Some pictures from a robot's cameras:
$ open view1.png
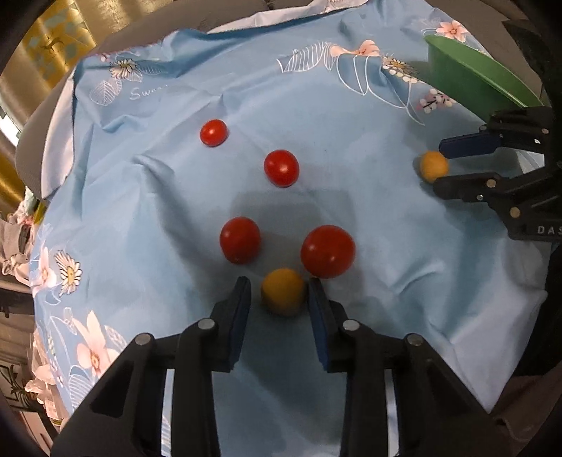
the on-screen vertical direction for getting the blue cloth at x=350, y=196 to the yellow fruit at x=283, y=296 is down
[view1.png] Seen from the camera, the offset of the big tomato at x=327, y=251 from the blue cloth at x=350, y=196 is 2.6 cm to the left, 3.5 cm down and 4.0 cm back.
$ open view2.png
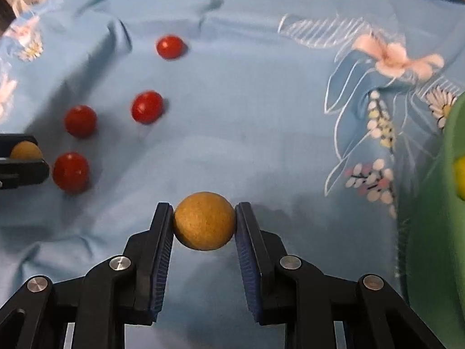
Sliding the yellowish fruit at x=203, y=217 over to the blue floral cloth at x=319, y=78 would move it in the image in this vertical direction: up.
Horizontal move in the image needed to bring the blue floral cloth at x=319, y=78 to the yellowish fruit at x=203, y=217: left.
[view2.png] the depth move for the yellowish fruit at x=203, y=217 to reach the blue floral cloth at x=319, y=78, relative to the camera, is farther
